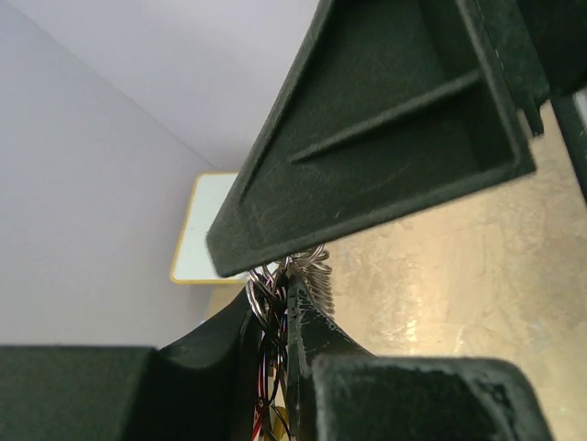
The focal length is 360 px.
Can you estimate how far the surface at (121, 131) is from the surface at (342, 202)?
0.790 m
From the camera, how far is the surface at (121, 131)?
0.751 m
The surface at (105, 155) or the surface at (482, 178): which one is farther away from the camera?
the surface at (105, 155)
the depth at the surface at (247, 326)?
0.089 m
the depth at the surface at (359, 163)?
0.088 m
What is the true 3D distance from the surface at (105, 155) to the surface at (247, 326)?
0.745 m
Camera distance of the surface at (249, 232)?
0.092 m
Looking at this photo, what's the depth of the surface at (342, 202)?
0.088 m
